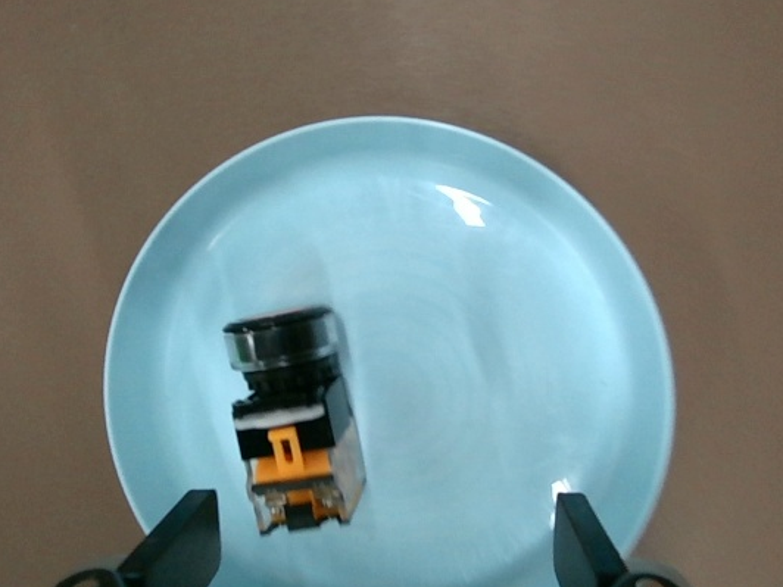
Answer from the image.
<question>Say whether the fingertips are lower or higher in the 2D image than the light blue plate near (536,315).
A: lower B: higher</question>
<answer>A</answer>
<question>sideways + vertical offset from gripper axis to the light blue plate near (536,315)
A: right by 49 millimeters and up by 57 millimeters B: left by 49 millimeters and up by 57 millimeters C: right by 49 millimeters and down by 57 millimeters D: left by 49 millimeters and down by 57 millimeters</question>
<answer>A</answer>
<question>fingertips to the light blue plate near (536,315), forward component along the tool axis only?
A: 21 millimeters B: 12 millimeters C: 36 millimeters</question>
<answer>C</answer>
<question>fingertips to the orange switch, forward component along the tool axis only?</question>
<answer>8 millimeters</answer>
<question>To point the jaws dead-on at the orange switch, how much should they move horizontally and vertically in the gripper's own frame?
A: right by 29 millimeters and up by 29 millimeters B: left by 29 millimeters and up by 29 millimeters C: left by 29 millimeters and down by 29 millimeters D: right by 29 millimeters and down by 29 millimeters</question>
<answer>B</answer>
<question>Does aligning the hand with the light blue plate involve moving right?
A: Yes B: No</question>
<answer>A</answer>
